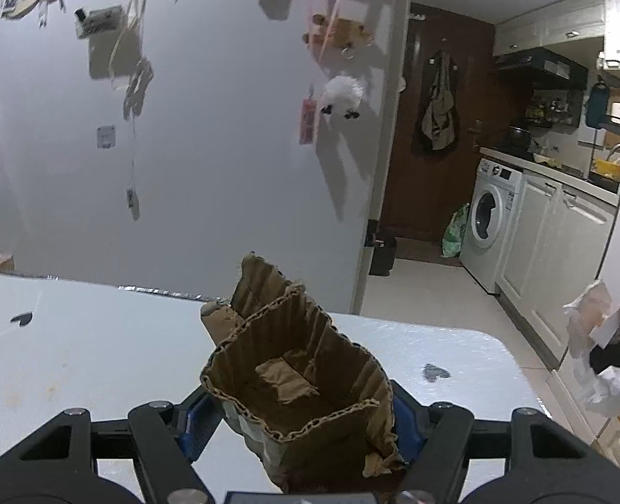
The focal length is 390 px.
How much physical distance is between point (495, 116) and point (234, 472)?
3220 millimetres

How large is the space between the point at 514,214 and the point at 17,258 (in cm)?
245.6

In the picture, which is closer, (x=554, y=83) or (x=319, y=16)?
(x=319, y=16)

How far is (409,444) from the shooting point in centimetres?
9.4

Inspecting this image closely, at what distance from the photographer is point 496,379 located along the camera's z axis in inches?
12.71

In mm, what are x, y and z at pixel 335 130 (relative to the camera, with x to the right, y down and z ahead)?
(58, -274, 838)

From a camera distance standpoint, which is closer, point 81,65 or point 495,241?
point 81,65

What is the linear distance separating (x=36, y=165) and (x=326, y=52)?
0.83 metres

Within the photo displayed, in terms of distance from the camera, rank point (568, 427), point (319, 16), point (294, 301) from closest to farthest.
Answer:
point (294, 301) → point (319, 16) → point (568, 427)

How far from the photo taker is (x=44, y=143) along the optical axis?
2.786 feet

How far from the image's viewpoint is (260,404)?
0.13m

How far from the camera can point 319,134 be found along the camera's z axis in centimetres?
84.2

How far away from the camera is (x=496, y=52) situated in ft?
8.24

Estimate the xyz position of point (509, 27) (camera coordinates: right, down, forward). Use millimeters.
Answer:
(1472, -1727, 2240)

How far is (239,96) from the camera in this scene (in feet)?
2.67

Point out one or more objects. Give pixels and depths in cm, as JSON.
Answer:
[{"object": "white bench", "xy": [95, 349], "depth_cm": 30.1}, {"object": "washing machine", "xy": [488, 225], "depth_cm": 241.5}]

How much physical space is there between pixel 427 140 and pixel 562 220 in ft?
4.72

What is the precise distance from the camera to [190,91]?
810 mm
